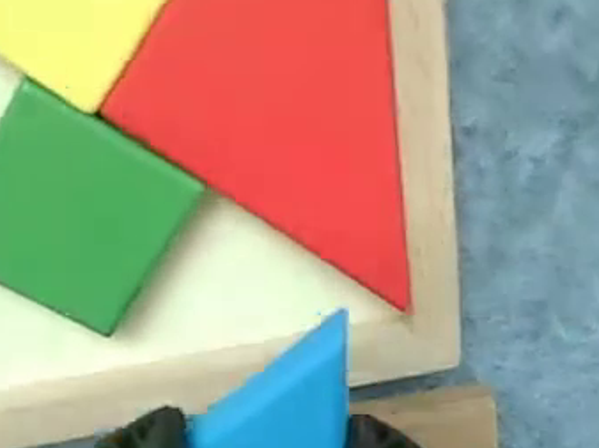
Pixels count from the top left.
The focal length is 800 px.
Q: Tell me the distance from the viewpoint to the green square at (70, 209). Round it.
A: ~5 in
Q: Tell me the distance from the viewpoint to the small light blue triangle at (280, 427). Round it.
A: ~5 in
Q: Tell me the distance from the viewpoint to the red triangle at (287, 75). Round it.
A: ~5 in
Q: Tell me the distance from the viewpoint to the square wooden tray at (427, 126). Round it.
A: ~5 in
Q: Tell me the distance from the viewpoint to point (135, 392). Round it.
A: ~6 in
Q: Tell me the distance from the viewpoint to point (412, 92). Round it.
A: ~5 in
